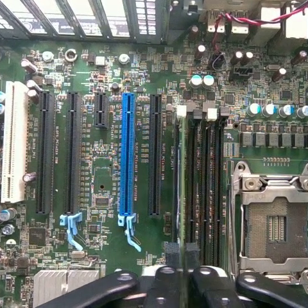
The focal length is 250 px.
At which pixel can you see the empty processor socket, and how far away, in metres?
[278,224], 0.191 metres

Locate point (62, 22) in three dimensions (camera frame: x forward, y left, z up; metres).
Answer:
(0.178, 0.063, 0.091)

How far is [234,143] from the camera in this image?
0.196m

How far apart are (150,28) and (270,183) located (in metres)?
0.145

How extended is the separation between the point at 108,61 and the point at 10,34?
2.90 inches

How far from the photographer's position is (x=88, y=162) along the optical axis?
197 millimetres

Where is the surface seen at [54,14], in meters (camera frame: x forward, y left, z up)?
(0.170, 0.065, 0.092)

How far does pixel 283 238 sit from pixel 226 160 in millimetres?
76

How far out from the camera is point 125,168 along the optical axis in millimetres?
188

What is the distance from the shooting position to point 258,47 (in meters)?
0.199

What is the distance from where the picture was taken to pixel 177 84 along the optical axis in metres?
0.199

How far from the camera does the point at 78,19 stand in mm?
174

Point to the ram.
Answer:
(183, 186)

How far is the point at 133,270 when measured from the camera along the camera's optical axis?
192mm

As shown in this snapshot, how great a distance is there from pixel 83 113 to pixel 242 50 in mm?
135

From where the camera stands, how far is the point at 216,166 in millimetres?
191
